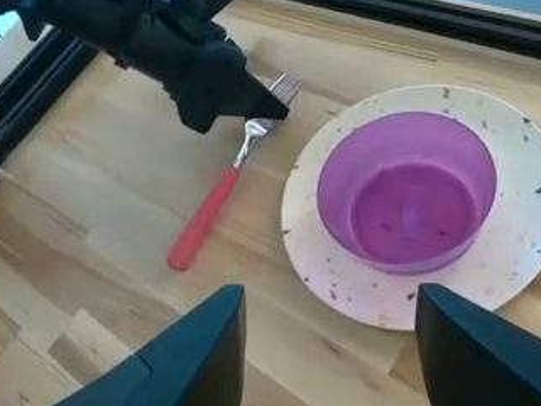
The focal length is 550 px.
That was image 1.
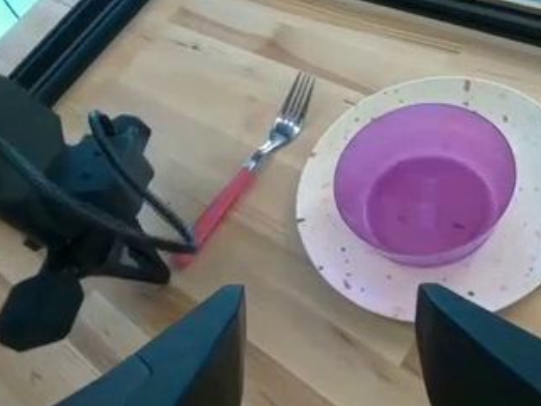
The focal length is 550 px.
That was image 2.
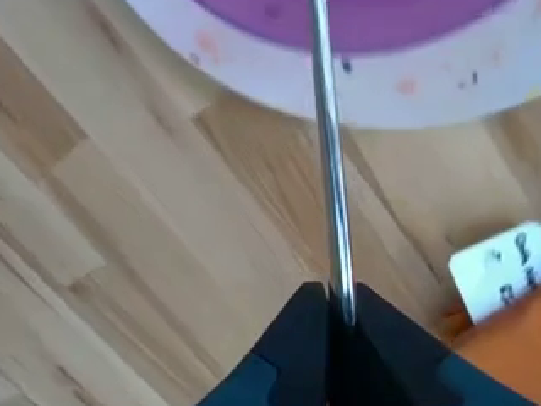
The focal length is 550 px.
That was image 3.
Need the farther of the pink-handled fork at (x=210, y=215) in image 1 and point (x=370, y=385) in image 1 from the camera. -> The pink-handled fork at (x=210, y=215) in image 1.
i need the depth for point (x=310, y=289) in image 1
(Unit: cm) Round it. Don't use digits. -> Forty-two centimetres.
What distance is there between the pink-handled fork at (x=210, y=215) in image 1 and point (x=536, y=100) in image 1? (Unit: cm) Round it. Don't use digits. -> Twenty-nine centimetres.
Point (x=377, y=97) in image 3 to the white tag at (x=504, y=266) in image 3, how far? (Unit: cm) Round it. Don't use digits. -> Eight centimetres.
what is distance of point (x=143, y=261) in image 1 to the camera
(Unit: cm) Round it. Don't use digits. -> Forty-nine centimetres.
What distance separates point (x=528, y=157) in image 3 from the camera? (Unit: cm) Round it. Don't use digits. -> Nineteen centimetres.
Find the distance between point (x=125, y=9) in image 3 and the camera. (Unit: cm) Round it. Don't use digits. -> Twenty-one centimetres.
